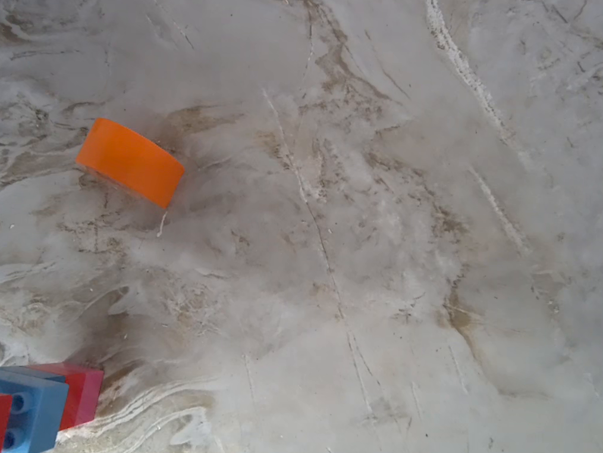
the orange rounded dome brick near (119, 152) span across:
3.2 cm.
